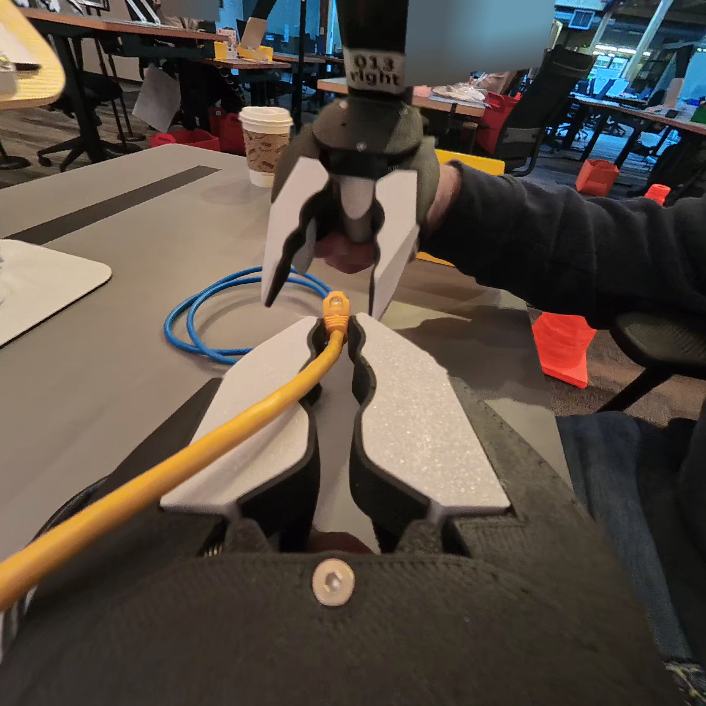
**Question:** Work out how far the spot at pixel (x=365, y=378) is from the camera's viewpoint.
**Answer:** It's roughly 97 millimetres from the lens.

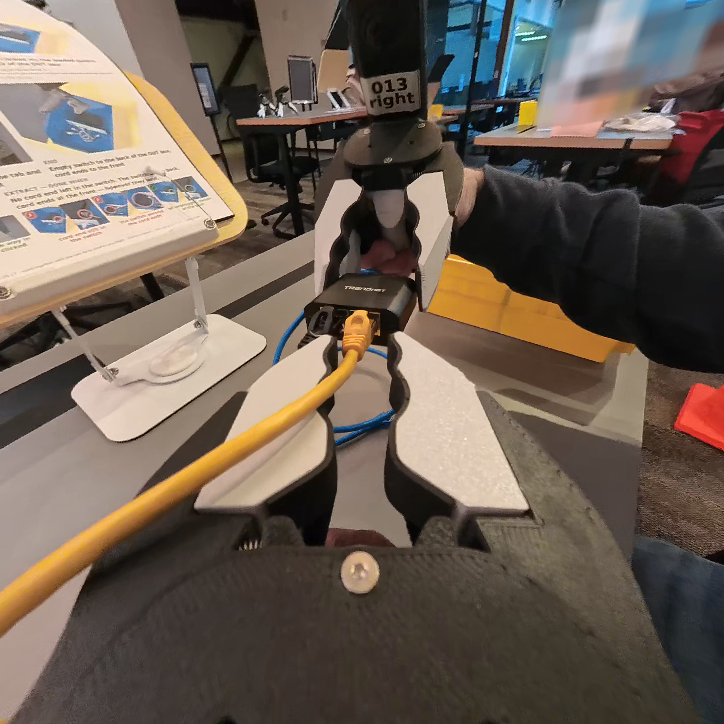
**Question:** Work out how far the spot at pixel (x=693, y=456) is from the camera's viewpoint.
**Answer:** It's roughly 1037 millimetres from the lens.

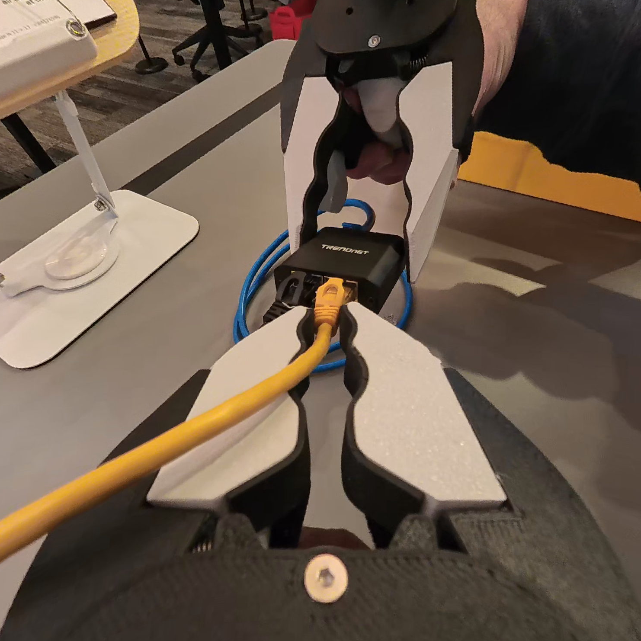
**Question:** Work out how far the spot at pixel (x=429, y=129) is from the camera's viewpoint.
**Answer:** It's roughly 169 millimetres from the lens.

